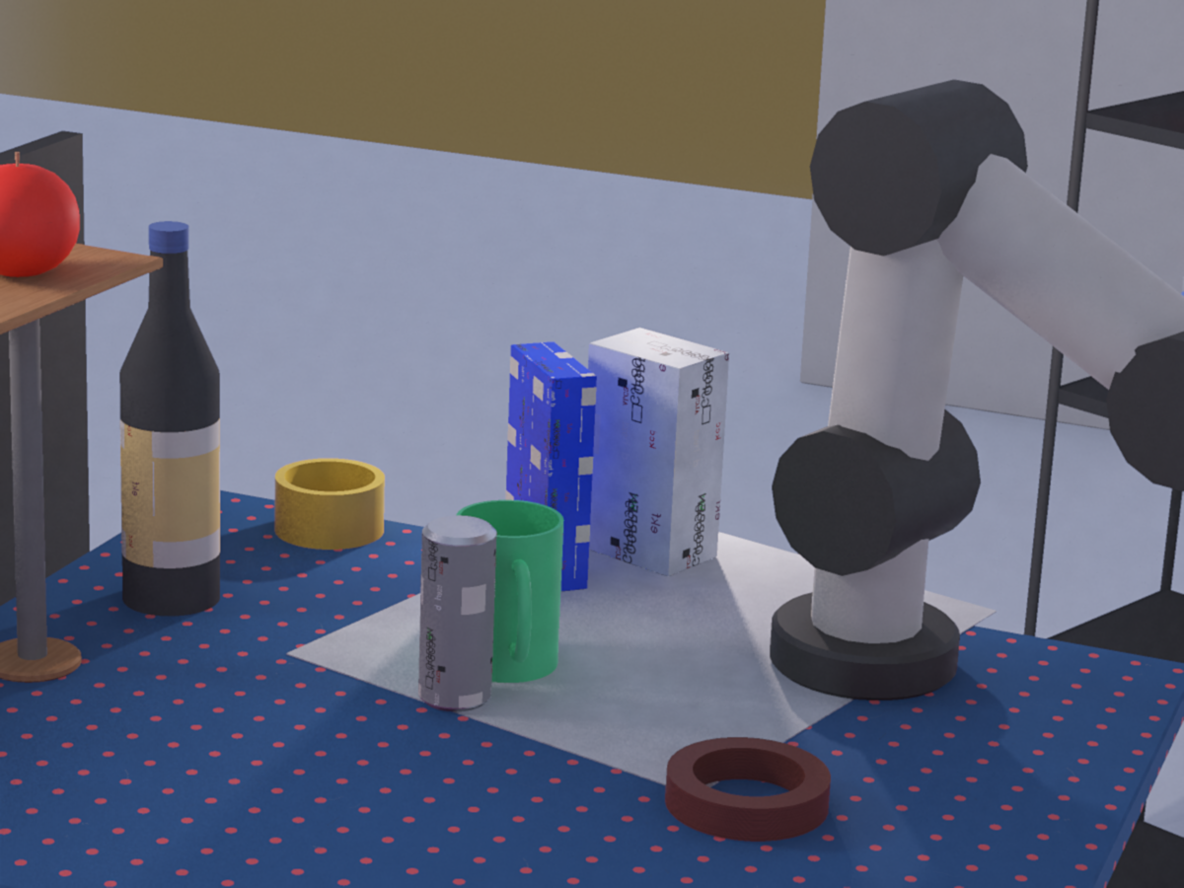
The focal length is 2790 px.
(1) What's the distance to the can @ (457, 613) from the camera position?
1) 1.98 m 2) 3.25 m
Solution: 1)
(2) What's the spatial distance between the box @ (657, 450) and the mug @ (524, 587)?
1) 2.37 m 2) 0.28 m 3) 0.58 m 4) 1.17 m
Solution: 2)
(3) Find the depth of the bottle @ (170, 446).
1) 2.11 m 2) 1.29 m
Solution: 1)
(4) From this vantage point, how far off is the mug @ (524, 587)?
1) 0.66 m 2) 0.38 m 3) 2.01 m 4) 1.15 m
Solution: 3)
